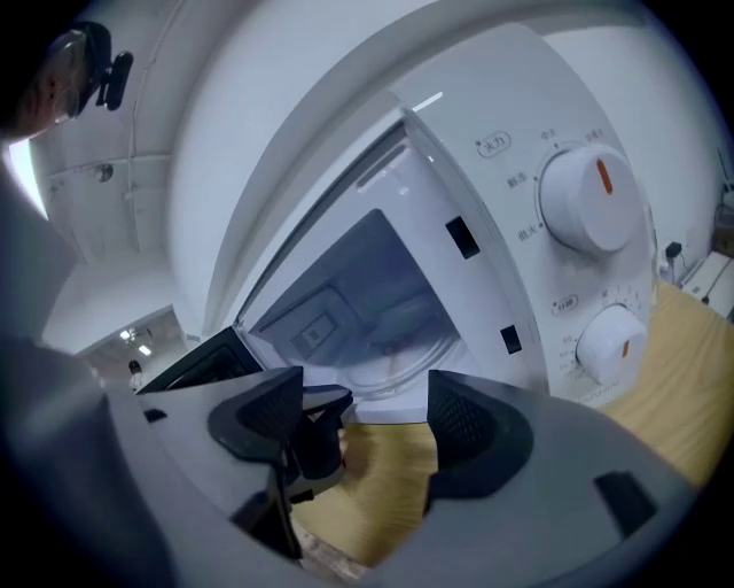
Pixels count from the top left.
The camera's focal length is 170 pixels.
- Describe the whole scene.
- A white microwave stands on a yellowish-brown surface, with its pale interior in view and two white dials marked in orange on its right side. Grey gripper jaws with black textured tips reach in from the bottom of the view. Behind it are white walls and a white ceiling with pipes, and part of a person wearing glasses shows at the upper left.
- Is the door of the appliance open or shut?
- Wide open
- How far into the scene is the plate at 391,365, counting from the camera (centimeters)?
- Its depth is about 26.7 cm.
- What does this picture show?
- A wide-angle wrist view shows a gripper with dark fingertips in front of a white microwave with two round dials.
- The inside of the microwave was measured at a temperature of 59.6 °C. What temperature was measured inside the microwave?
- The temperature measured inside the microwave was 59.6 °C.
- What's the z-distance of the boxy white microwave at 505,231 from the camera (centimeters)?
- Close to 5.4 cm.
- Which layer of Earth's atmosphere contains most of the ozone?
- The stratosphere
